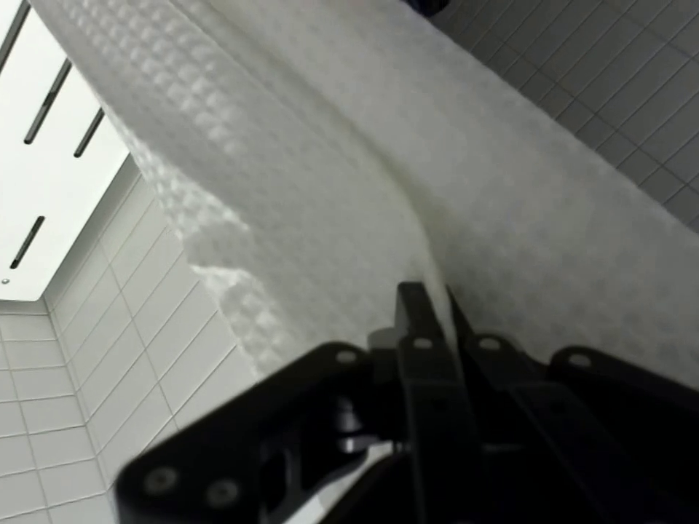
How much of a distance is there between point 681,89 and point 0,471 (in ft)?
5.70

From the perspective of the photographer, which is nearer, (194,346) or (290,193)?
(290,193)

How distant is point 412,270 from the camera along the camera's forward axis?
0.18m

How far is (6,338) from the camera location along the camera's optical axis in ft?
3.75

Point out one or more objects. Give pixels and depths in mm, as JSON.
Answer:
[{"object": "tall off-white dimpled shower curtain", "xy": [330, 181], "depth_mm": 201}]

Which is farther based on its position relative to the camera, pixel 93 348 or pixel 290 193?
pixel 93 348

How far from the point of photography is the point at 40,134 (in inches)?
36.65

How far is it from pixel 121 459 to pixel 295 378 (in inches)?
42.94

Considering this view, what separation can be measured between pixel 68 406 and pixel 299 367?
1.21m

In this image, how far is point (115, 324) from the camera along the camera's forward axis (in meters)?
1.09

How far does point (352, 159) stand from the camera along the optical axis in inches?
8.00

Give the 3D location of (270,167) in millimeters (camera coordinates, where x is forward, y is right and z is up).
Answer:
(206, -31, 37)

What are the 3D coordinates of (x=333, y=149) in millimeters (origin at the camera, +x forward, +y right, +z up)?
(205, -6, 43)

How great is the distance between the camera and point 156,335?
101.0 centimetres

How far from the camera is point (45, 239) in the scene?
111.0cm

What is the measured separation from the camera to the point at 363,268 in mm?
188

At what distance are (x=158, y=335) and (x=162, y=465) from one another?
987 mm

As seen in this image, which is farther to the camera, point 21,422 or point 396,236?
point 21,422
